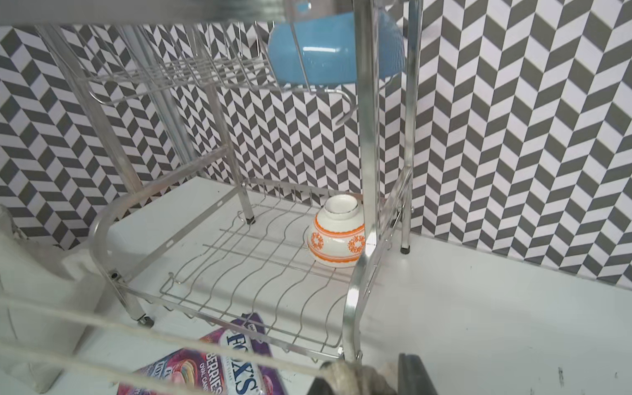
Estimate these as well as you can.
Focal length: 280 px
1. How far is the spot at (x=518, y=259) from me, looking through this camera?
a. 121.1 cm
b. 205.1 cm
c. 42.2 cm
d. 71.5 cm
c
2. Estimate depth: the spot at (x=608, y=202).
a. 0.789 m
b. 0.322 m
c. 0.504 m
b
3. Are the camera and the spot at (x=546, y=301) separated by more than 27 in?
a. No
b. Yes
a
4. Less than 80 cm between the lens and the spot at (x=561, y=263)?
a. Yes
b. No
a
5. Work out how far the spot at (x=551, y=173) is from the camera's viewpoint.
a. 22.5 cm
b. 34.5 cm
b
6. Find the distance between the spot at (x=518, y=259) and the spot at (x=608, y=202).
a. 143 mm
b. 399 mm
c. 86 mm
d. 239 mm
a
